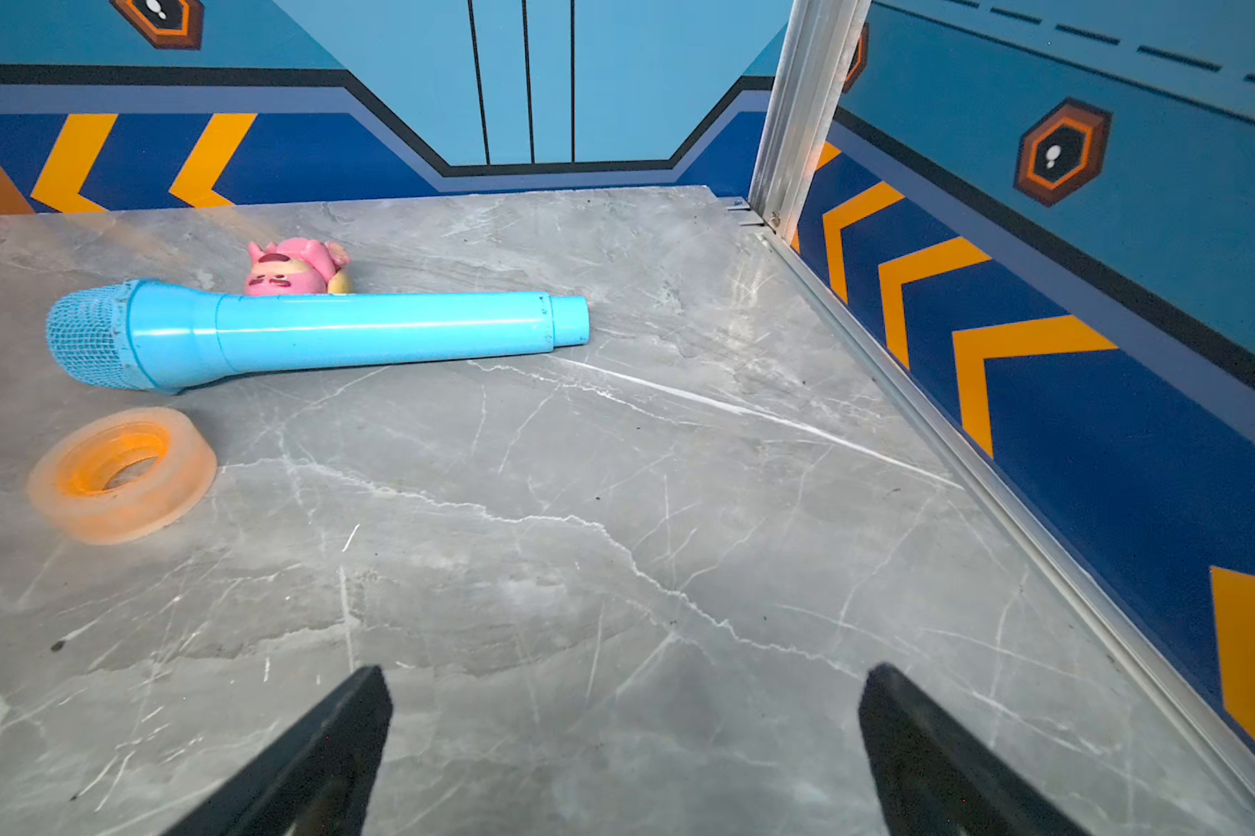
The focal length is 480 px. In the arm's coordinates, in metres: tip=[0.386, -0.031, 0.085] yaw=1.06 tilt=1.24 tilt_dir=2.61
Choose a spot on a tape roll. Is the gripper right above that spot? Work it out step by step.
Tape roll: pixel (122, 476)
Going straight down, the gripper lands at: (602, 774)
Gap right in the image ≈ -0.199 m
Gap up in the image ≈ 0.094 m
Image right, in the arm's axes = (cos(yaw), sin(yaw)) = (cos(1.06), sin(1.06)) = (0.489, 0.872)
Image up, in the arm's axes = (-sin(yaw), cos(yaw)) = (-0.872, 0.489)
Move = gap right * image right + gap up * image up = -0.199 * (0.489, 0.872) + 0.094 * (-0.872, 0.489) = (-0.179, -0.128) m
Goal = tip + move = (0.386, -0.031) + (-0.179, -0.128) = (0.207, -0.159) m
Length of the move = sqrt((-0.179)^2 + (-0.128)^2) = 0.220 m
Lined up (within 0.02 m)? 0.220 >= 0.02, so no
